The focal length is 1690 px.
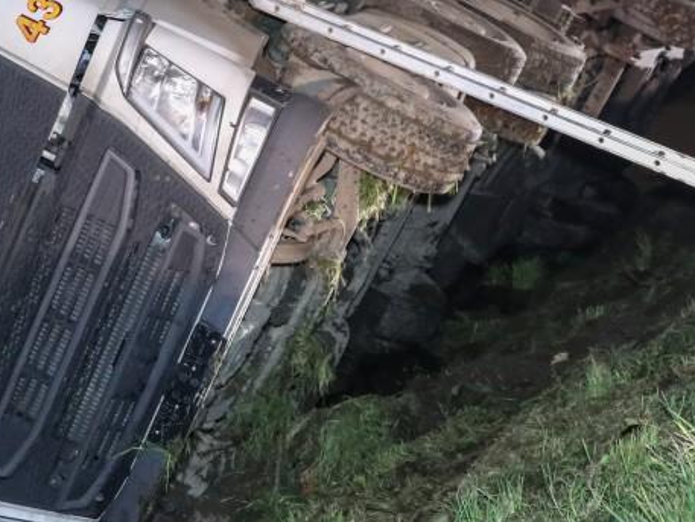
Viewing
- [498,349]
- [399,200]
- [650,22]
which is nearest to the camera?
[399,200]

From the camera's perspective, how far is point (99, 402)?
17.6 ft

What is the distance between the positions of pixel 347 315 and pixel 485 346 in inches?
79.0

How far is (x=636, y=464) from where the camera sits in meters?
4.81

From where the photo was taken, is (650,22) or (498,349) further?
(650,22)

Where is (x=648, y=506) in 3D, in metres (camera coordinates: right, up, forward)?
(0.74, -0.60, 4.26)

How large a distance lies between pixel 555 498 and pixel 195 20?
1875mm

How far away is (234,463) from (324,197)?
1.16 m

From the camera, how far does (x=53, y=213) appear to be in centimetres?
519

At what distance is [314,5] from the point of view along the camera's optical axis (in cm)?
604

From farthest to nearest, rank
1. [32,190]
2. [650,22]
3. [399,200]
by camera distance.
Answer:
[650,22]
[399,200]
[32,190]

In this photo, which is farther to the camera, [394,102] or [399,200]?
[399,200]

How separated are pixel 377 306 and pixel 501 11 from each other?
2094 mm

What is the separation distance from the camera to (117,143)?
5.18m

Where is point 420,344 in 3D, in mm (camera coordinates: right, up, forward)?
(387, -443, 9059)

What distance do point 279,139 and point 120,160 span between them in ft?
1.73

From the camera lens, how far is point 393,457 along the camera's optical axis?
660 centimetres

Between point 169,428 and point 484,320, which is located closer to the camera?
point 169,428

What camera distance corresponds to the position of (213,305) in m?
5.34

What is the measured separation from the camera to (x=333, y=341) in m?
6.92

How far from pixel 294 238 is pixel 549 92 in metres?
2.22

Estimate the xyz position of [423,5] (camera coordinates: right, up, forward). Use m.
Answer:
(0.32, 1.09, 7.17)

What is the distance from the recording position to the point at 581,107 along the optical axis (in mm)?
10443
